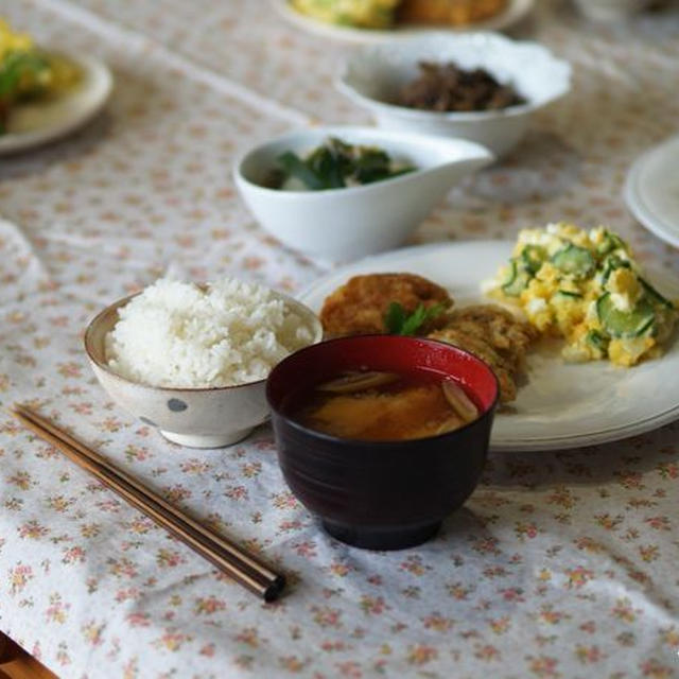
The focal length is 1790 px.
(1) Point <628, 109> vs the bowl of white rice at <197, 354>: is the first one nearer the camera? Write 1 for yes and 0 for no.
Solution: 0
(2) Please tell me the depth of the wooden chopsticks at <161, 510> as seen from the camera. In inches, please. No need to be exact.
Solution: 36 in
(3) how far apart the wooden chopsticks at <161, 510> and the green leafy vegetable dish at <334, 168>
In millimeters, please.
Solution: 327 mm
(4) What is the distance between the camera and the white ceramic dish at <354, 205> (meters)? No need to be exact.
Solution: 1.13 m
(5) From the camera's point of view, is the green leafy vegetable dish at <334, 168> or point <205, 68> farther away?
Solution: point <205, 68>
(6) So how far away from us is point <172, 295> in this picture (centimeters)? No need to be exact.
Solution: 96 cm
